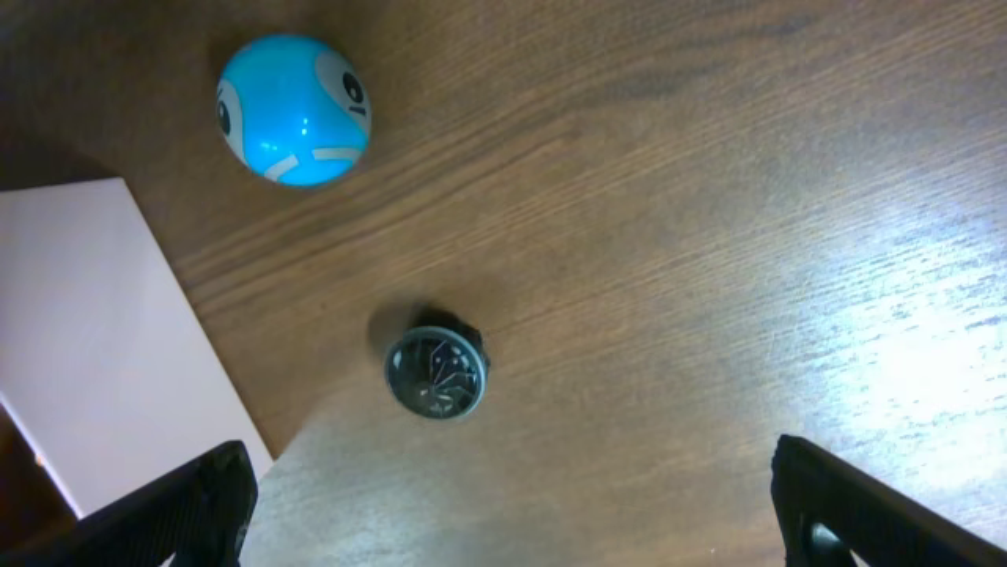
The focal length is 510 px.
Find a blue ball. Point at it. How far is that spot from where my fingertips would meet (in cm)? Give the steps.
Where the fingertips would meet: at (497, 469), depth ≈ 9.5 cm
Blue ball: at (291, 95), depth ≈ 19.1 cm
Forward = object depth - fingertip depth = 19.1 - 9.5 = 9.6 cm
Right of the fingertips ≈ -7.8 cm
Down from the fingertips ≈ -10.5 cm
Distance = √(forward² + right² + down²) = √(9.6² + (-7.8)² + (-10.5)²) = 16.2 cm
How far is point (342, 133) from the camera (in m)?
0.20
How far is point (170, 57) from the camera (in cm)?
25.1
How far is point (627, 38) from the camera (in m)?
0.22
